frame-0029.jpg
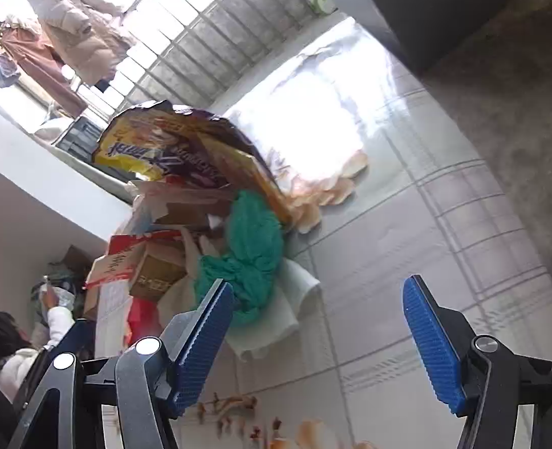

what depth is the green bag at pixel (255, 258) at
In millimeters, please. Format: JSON {"result_mm": 234}
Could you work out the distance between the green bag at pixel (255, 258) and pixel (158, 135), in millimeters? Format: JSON {"result_mm": 174}
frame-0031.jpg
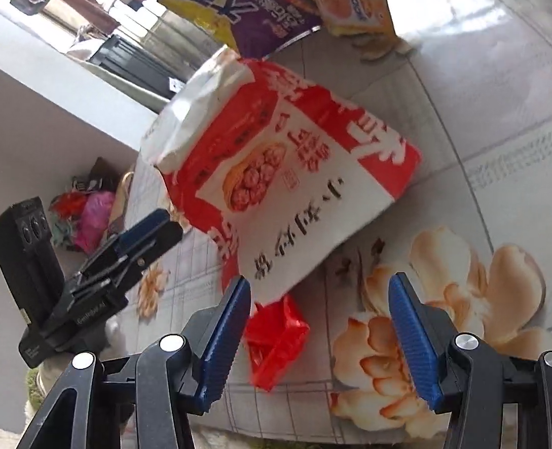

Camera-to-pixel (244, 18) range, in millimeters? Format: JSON {"result_mm": 304}
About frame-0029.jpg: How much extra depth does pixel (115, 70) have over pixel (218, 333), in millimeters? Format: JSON {"result_mm": 1417}
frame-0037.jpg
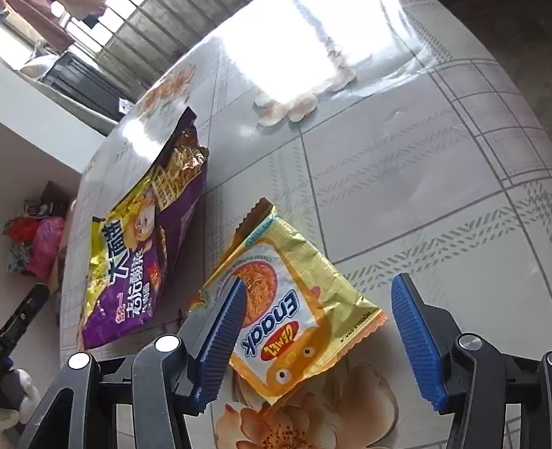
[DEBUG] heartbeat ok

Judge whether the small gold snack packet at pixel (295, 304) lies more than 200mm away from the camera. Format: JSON {"result": false}
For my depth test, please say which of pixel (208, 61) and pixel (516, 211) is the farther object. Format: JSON {"result": "pixel (208, 61)"}
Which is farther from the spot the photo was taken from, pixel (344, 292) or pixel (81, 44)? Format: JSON {"result": "pixel (81, 44)"}
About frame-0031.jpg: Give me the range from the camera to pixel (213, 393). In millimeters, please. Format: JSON {"result_mm": 75}
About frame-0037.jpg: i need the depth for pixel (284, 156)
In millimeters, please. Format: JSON {"result_mm": 230}
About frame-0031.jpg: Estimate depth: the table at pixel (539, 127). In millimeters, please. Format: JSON {"result_mm": 114}
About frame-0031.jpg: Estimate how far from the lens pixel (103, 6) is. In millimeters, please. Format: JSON {"result_mm": 1270}
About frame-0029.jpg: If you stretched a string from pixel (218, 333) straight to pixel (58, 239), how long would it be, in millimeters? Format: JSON {"result_mm": 1434}
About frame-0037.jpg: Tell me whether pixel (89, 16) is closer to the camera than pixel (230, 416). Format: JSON {"result": false}
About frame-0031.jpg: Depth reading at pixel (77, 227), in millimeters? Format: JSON {"result_mm": 1195}
